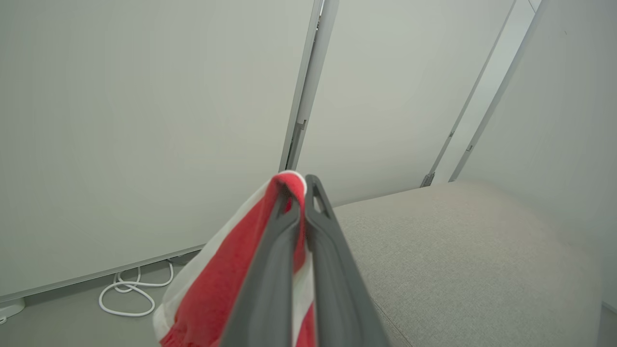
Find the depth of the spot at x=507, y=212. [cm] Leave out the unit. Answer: 77.2
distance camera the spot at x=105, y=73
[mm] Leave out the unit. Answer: 420
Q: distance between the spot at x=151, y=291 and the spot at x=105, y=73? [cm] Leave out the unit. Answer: 57.5
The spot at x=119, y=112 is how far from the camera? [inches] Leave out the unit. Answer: 18.2
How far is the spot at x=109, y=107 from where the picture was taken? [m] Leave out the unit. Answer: 0.447
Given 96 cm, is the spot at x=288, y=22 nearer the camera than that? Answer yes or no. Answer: Yes.
